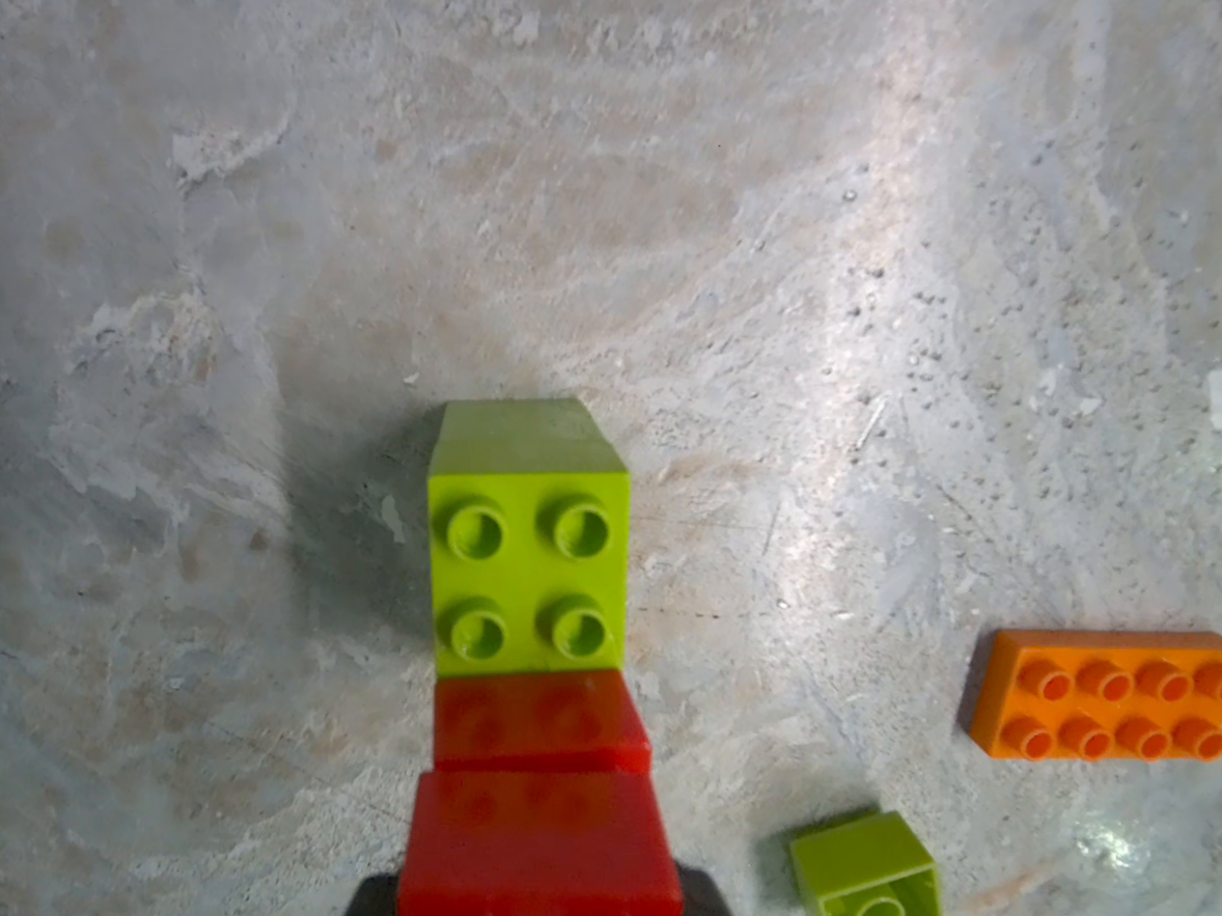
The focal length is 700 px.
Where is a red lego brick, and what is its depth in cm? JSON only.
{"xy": [551, 723], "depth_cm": 10.5}
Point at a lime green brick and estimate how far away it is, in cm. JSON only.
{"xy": [530, 481], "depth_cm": 11.1}
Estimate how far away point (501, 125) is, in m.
0.14
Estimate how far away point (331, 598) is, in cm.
17.4
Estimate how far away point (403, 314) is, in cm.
15.3
